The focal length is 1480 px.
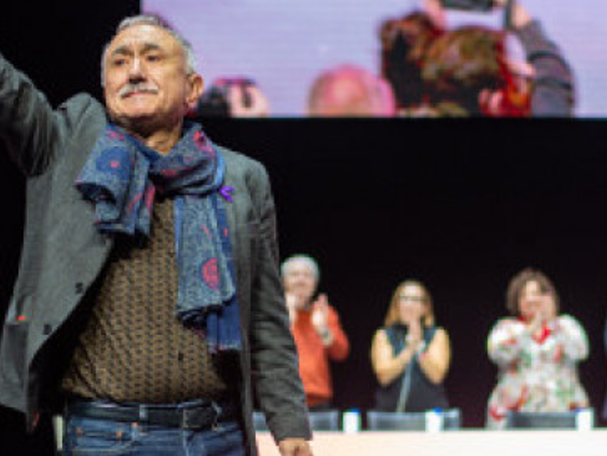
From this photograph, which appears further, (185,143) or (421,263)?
(421,263)

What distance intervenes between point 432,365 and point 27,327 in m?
3.74

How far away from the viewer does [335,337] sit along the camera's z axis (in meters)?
5.48

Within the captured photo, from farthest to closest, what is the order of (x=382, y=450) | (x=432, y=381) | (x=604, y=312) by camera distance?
(x=604, y=312), (x=432, y=381), (x=382, y=450)

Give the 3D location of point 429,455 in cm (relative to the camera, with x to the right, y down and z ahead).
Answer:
(37, 66, 429)

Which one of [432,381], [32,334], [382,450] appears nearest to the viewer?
[32,334]

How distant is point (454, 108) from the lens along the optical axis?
20.6 ft

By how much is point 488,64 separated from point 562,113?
38 cm

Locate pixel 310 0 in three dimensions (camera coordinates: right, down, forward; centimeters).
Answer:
(3, -96, 632)

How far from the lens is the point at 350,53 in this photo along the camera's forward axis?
20.7ft

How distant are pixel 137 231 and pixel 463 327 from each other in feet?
17.7

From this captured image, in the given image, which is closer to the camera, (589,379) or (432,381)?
(432,381)

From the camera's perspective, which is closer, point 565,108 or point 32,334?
point 32,334

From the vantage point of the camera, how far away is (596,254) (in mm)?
6947

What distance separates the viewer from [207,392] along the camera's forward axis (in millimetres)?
1811

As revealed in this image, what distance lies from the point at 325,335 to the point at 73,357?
367cm

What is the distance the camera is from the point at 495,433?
4.28 meters

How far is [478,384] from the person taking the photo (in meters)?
7.11

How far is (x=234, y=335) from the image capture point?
5.91ft

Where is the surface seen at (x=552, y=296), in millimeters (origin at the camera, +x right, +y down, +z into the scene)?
(901, 249, 5294)

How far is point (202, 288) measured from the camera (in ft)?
5.82

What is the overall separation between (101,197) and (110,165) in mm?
40

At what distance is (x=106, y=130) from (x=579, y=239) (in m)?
5.30
